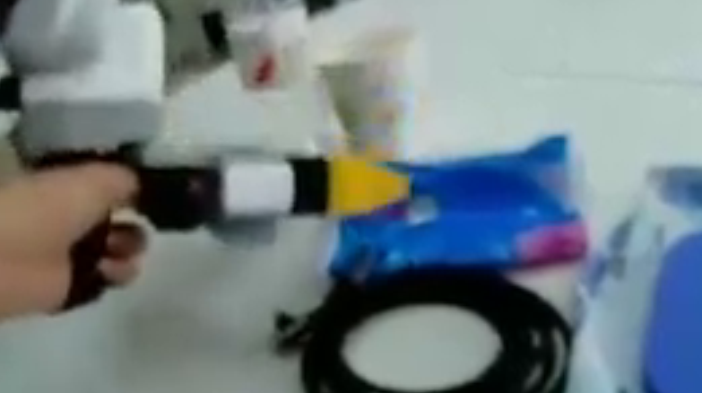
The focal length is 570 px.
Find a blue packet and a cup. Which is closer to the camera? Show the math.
Blue packet: at (463, 208), depth ≈ 30.3 cm
Cup: at (369, 92), depth ≈ 36.1 cm
Comparison: 30.3 < 36.1
Answer: blue packet
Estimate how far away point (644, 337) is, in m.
0.22
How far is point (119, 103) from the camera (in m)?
0.20
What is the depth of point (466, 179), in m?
0.30
